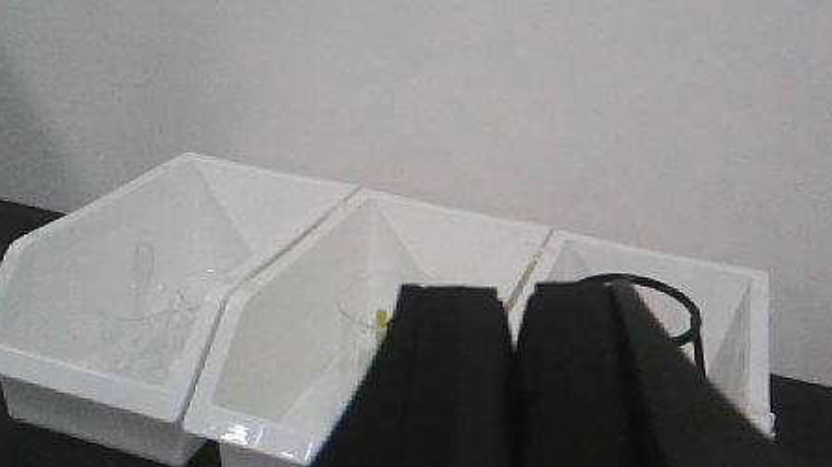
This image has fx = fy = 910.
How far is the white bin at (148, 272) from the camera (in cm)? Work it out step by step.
True size ≈ 24.1 cm
Opposite edges: (55, 429), (215, 161)
Apparent size = √((215 - 55)² + (429 - 161)²) = 312 px
Depth = focal length · true size / apparent size = 910 · 24.1 / 312 = 70.3 cm
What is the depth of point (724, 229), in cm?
71.1
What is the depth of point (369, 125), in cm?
77.9
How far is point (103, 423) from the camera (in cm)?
57.4
